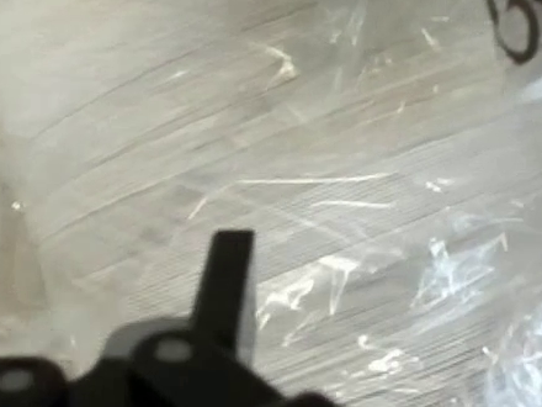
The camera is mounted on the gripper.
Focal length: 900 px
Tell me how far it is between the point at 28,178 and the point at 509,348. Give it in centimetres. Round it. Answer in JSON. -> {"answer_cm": 16}
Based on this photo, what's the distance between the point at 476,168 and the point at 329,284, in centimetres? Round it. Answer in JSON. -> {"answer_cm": 5}
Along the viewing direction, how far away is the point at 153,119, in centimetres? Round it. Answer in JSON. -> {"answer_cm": 27}
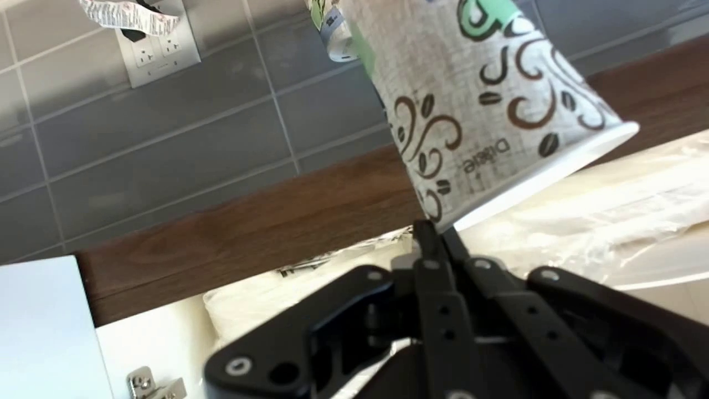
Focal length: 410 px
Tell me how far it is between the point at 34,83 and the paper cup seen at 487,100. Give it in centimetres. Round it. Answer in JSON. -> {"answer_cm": 81}
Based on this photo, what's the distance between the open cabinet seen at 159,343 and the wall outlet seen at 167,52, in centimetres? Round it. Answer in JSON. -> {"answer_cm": 48}
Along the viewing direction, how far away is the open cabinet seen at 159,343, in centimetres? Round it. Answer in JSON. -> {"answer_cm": 35}
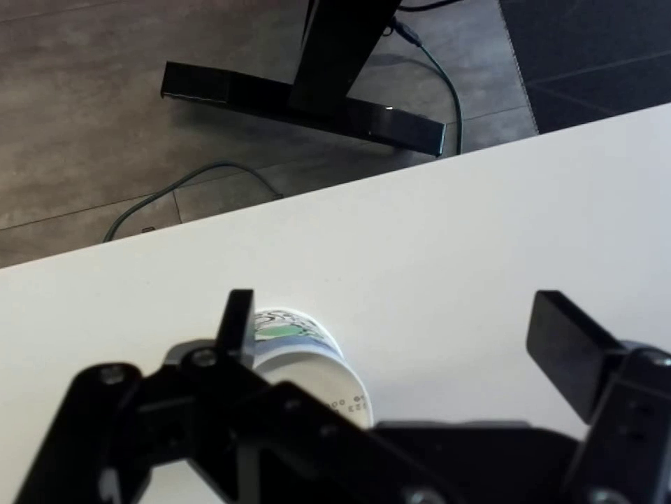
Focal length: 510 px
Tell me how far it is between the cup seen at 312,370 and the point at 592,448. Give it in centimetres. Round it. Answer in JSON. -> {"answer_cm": 14}
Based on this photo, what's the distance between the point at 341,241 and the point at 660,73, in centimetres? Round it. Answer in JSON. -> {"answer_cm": 149}
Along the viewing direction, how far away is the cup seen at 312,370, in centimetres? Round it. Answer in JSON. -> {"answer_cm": 21}
